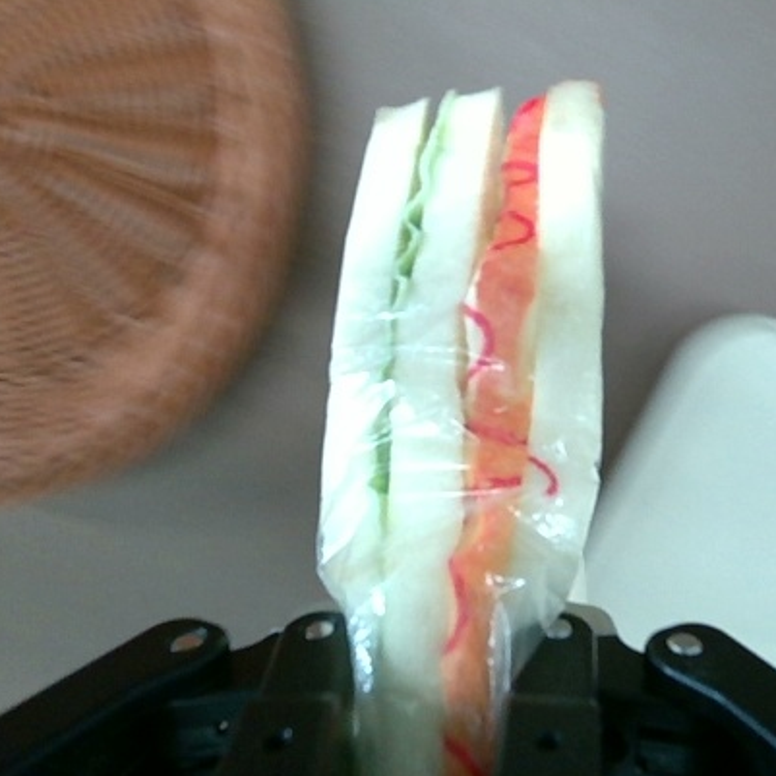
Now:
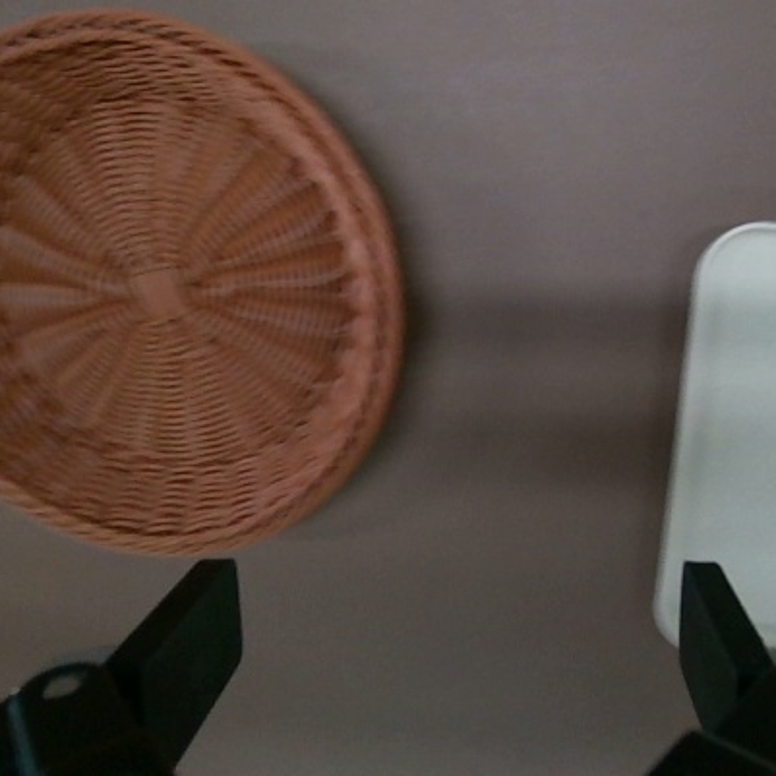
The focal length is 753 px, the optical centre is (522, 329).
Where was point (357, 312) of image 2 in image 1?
[206, 241]
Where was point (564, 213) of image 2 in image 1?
hidden
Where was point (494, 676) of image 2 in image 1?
hidden
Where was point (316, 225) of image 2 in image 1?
[192, 100]
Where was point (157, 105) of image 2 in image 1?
out of view
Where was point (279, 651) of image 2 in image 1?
out of view
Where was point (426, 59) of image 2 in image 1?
out of view
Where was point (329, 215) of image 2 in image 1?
[215, 91]
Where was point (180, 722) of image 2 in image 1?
on the gripper
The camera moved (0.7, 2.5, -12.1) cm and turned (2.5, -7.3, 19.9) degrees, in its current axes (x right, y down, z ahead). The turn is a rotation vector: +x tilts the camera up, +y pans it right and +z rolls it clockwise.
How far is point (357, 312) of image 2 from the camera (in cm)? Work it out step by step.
Match in image 1: (206, 241)
Lens distortion: small
Without the rotation = (206, 241) rotated by (-2.5, 7.3, -19.9) degrees = (307, 368)
Disparity in y = 368 - 312 = 56 px
Pixels from centre = 368 - 329 = 39 px
Depth = (focal length · move down - pixels from centre · move ahead) / disparity = (753 · 2.5 - 39 · (-12.1)) / 56 = (1882.5 - (-471.9)) / 56 = 2354.4 / 56 = 42.0 cm
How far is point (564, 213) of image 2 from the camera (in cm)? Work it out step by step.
Match in image 1: hidden, so can't triangulate
Estimated depth ≈ 42.7 cm
